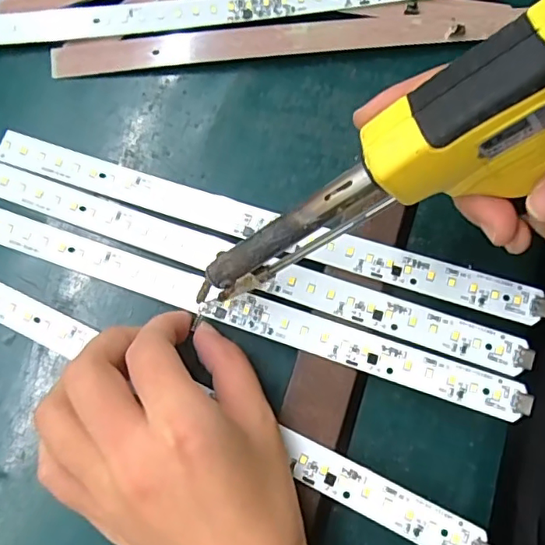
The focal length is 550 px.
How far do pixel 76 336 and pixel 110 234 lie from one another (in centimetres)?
5.3

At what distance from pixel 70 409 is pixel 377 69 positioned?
231 mm

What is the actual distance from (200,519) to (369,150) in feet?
0.473

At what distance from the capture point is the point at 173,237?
0.280m

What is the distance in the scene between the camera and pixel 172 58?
30.2 centimetres

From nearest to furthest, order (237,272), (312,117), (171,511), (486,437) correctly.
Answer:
(171,511)
(237,272)
(486,437)
(312,117)

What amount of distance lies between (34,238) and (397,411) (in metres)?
0.202

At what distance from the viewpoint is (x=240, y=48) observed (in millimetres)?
300

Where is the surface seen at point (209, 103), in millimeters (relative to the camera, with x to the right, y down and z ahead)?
(-35, -94, 301)

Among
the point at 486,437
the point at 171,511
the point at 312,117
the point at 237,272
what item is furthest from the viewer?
the point at 312,117

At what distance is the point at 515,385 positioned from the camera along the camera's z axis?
24.0 centimetres

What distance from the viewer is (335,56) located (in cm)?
30.2

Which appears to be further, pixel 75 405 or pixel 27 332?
pixel 27 332

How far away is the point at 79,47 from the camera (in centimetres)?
30.3

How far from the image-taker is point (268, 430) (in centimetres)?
23.0

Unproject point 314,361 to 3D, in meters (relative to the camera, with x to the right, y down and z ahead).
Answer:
(0.020, 0.041, 0.258)

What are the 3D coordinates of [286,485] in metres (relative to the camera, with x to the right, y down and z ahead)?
(0.006, 0.085, 0.225)

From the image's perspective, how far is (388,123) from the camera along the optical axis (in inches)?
7.19

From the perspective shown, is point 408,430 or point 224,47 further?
point 224,47

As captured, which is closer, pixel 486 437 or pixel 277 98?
pixel 486 437

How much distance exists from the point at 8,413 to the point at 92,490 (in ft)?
0.271

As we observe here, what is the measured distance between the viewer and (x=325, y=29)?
29.9 centimetres

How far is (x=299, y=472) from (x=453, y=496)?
7.7 centimetres
